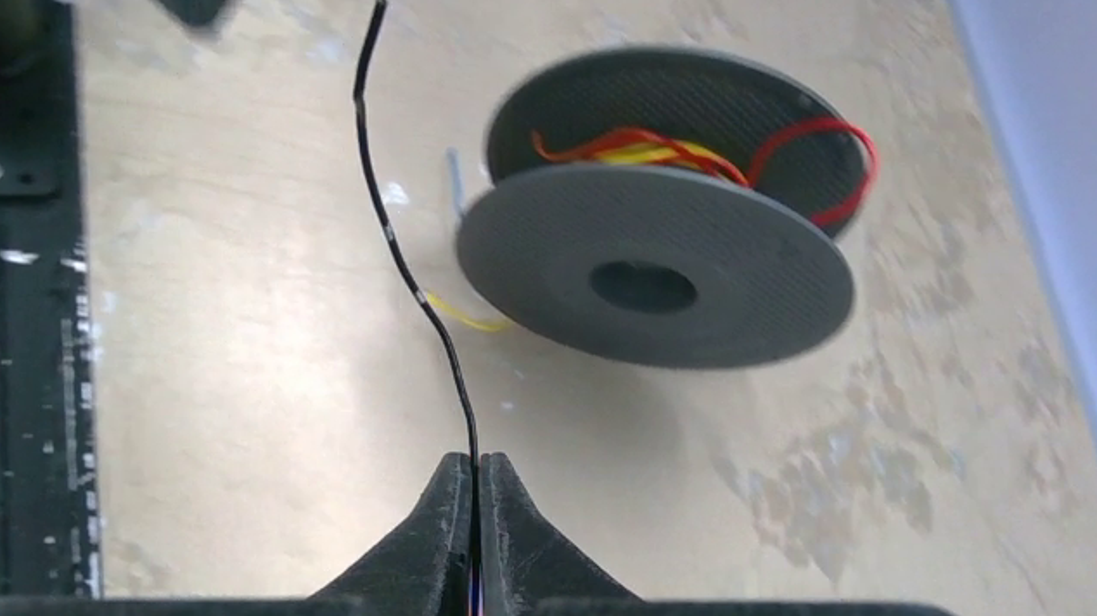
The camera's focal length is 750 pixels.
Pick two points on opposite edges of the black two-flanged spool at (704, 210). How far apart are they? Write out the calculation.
Actual size ≈ 15.6 cm
Edges: (496, 188), (845, 226)
Size in the image = √((845 - 496)² + (226 - 188)²) = 351 px
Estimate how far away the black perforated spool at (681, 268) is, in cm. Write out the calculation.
Actual size ≈ 18.7 cm
Edges: (458, 246), (852, 286)
Size in the image = √((852 - 458)² + (286 - 246)²) = 396 px
Distance = focal length × actual size / size in the image = 750 × 18.7 / 396 = 35.4 cm
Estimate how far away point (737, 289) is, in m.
0.36
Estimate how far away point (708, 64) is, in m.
0.32
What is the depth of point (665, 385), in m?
0.49
